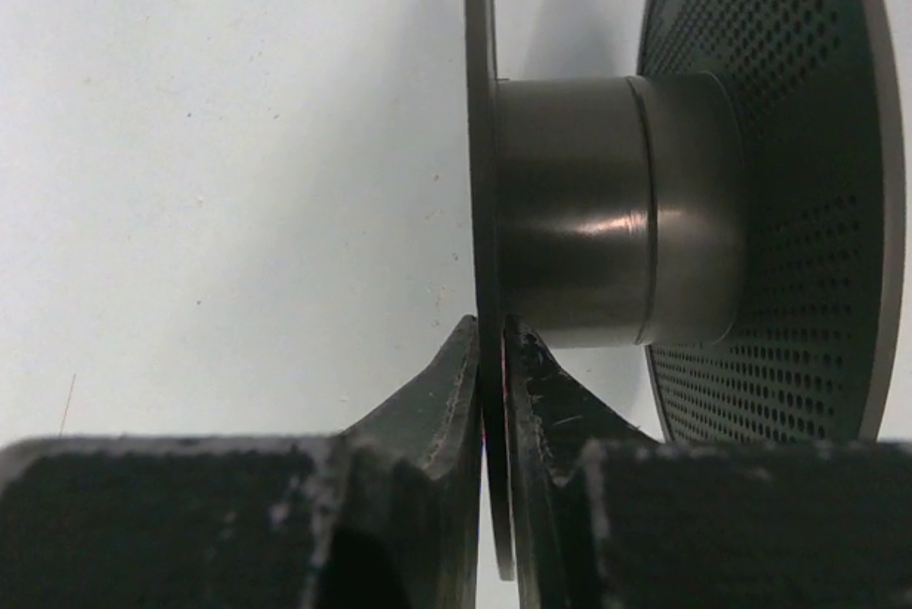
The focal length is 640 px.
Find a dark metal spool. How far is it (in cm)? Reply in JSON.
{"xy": [742, 141], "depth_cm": 16.6}
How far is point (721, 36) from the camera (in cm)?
17.5
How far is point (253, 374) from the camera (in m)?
0.288
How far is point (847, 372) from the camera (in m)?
0.123
